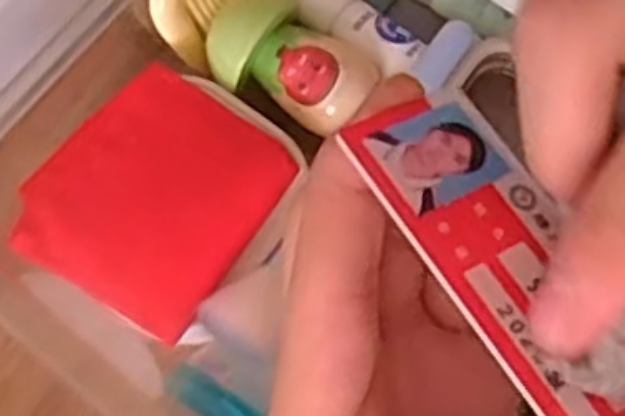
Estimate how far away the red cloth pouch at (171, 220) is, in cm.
31.8
